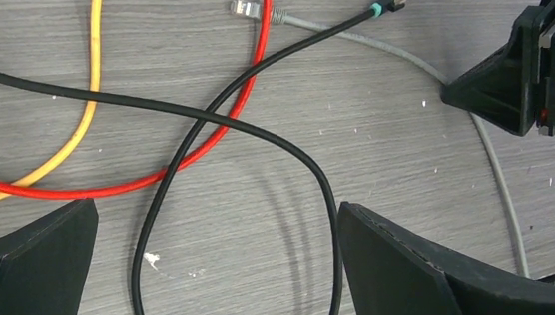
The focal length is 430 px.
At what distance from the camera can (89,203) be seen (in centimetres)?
13.5

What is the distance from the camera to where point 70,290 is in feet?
0.386

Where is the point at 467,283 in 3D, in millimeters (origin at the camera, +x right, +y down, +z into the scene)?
(33, 22, 79)

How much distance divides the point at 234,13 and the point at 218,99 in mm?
71

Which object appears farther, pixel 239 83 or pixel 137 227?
pixel 239 83

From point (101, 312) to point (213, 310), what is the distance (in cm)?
8.0

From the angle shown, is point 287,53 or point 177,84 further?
point 287,53

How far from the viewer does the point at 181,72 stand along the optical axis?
0.308 meters

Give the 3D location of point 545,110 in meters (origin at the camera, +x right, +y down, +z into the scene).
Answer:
(0.195, -0.035, 0.342)

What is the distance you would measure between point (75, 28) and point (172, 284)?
0.189m

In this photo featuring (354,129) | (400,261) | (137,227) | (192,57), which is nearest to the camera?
(400,261)

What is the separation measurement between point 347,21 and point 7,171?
28.0cm

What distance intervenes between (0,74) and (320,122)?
0.236 meters

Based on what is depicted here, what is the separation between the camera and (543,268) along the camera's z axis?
0.483 m

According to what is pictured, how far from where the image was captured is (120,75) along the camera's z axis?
28.7cm

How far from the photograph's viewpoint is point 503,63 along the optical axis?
1.132 ft

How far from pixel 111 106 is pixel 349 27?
204mm

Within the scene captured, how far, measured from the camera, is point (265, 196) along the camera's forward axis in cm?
33.7

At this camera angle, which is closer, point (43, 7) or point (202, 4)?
point (43, 7)

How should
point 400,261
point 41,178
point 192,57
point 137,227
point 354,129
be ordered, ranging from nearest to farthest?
point 400,261 → point 41,178 → point 137,227 → point 192,57 → point 354,129

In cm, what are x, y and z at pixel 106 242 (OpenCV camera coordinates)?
(-11.6, 5.8, 28.1)

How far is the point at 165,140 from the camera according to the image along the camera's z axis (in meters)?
0.301

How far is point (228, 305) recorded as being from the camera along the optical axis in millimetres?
321
